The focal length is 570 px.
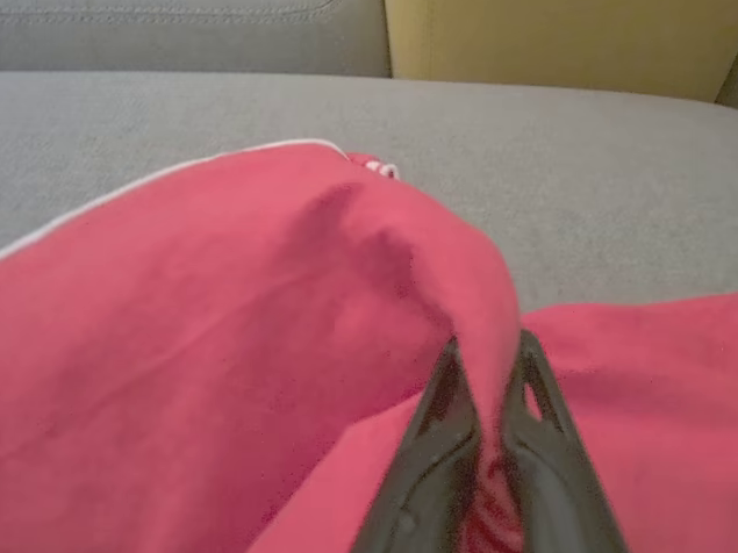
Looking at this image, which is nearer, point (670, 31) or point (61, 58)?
point (670, 31)

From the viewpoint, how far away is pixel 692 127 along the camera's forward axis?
34.7cm

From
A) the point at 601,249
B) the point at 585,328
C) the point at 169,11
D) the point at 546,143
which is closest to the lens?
the point at 585,328

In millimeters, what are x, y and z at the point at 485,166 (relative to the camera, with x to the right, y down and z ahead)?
(61, -58, 300)

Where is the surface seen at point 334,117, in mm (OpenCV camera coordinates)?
(-18, -88, 331)

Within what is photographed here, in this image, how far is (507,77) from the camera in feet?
1.545

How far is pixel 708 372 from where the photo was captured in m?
0.172

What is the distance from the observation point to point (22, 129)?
32.3cm

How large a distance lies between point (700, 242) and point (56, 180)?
304mm

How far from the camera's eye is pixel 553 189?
0.286m

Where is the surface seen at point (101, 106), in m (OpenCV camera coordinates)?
(-0.140, -0.090, 0.340)

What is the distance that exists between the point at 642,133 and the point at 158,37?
0.389 meters

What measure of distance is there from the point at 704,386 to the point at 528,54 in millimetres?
364

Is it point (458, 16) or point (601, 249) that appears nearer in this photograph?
point (601, 249)

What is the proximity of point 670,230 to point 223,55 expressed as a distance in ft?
1.303

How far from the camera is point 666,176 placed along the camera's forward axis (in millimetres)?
299

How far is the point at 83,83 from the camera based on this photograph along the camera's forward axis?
14.25 inches

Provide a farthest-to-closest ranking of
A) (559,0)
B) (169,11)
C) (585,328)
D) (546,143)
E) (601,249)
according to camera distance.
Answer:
(169,11) → (559,0) → (546,143) → (601,249) → (585,328)

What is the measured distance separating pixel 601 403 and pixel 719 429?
1.54 inches

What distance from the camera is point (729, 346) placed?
0.623 feet

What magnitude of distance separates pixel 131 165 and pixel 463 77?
0.946ft

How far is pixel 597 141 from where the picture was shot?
0.322 meters

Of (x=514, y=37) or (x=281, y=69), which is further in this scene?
(x=281, y=69)
